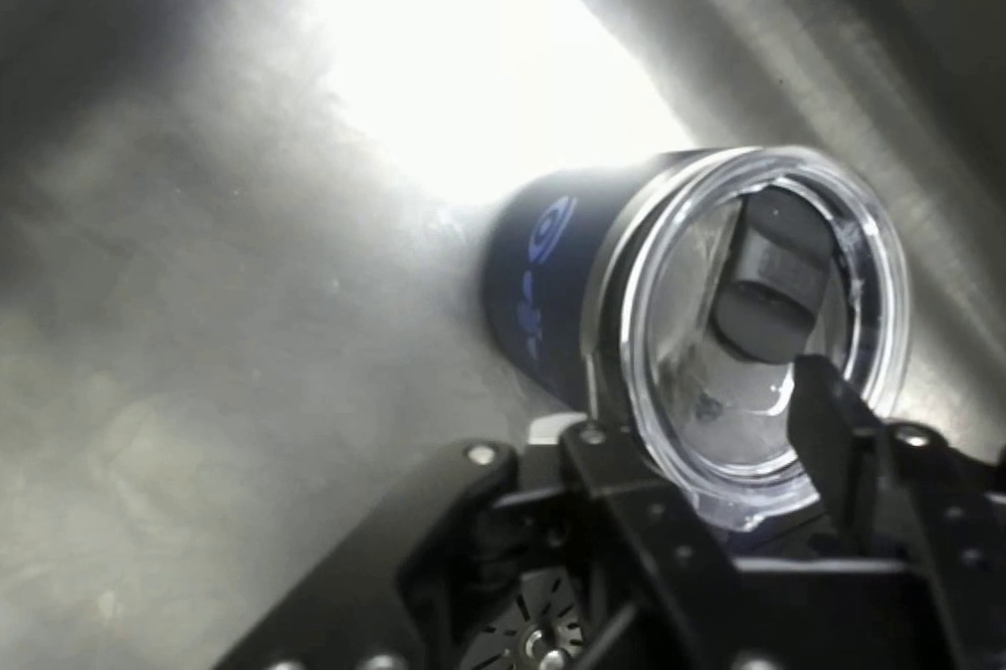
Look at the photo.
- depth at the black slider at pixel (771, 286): 7 in.
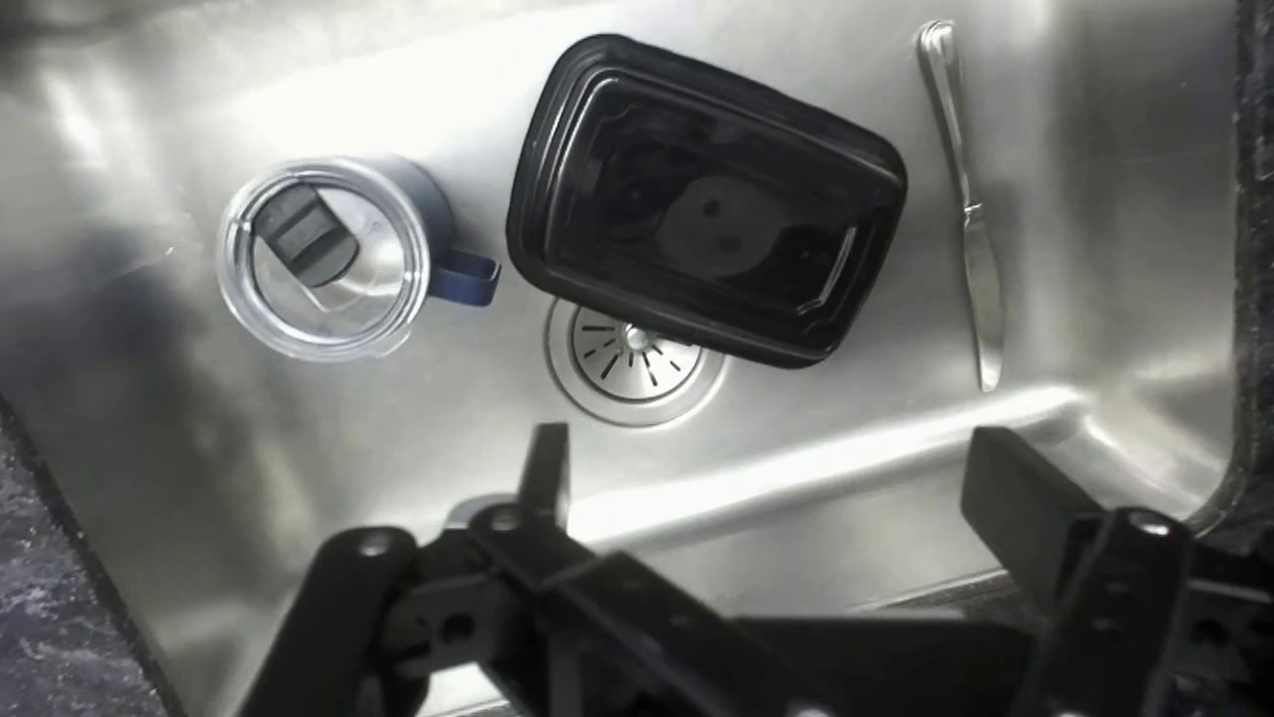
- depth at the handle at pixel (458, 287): 14 in.
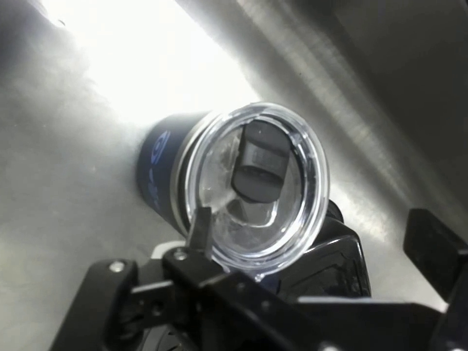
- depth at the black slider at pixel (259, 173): 7 in.
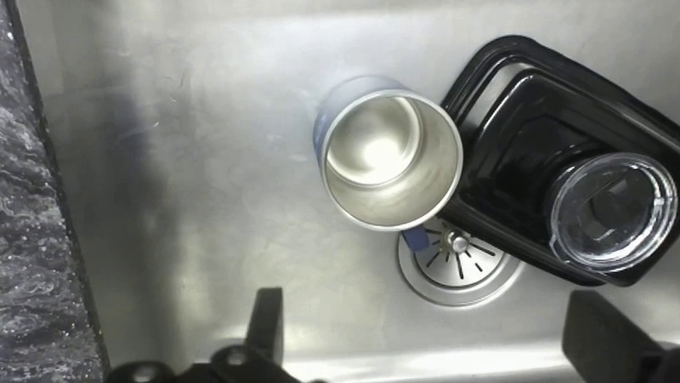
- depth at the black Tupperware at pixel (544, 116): 14 in.
